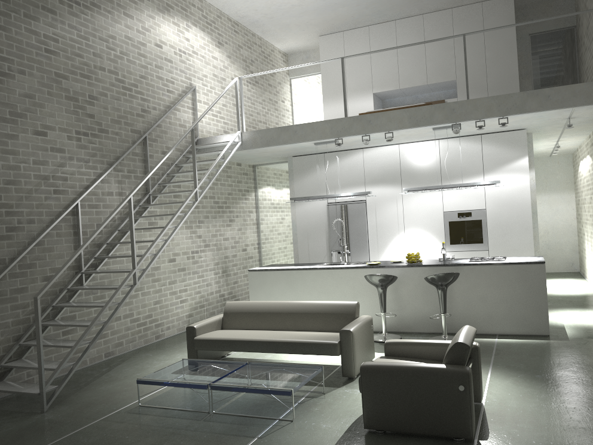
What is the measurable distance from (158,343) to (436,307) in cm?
416

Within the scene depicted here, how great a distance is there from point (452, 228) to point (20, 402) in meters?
6.92

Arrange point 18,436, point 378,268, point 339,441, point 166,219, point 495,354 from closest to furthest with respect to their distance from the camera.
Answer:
point 339,441, point 18,436, point 495,354, point 378,268, point 166,219

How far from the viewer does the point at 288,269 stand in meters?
8.36

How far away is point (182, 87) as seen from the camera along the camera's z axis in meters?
9.17

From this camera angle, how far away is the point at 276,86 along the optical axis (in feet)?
41.9

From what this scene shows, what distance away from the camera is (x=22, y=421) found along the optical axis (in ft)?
16.1

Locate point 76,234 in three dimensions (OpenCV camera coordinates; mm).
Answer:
(-2831, 150, 6800)

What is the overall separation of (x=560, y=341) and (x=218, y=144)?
234 inches

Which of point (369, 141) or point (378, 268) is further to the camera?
point (369, 141)

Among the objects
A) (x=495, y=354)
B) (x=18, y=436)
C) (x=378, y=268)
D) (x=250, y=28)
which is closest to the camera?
(x=18, y=436)

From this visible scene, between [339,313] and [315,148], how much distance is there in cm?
400

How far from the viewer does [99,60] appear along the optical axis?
24.2 feet

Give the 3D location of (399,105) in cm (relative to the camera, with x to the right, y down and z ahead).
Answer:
(242, -274, 1244)

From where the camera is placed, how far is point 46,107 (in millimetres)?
6485

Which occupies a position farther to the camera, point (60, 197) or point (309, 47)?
point (309, 47)

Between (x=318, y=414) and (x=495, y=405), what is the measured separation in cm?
153

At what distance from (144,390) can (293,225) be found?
5.27m

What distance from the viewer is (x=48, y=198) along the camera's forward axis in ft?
21.1

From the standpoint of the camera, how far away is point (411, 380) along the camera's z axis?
13.1 feet

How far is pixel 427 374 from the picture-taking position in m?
3.95

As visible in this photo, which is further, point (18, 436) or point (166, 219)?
point (166, 219)

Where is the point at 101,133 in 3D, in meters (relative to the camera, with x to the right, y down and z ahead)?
(-2.69, -1.24, 7.33)
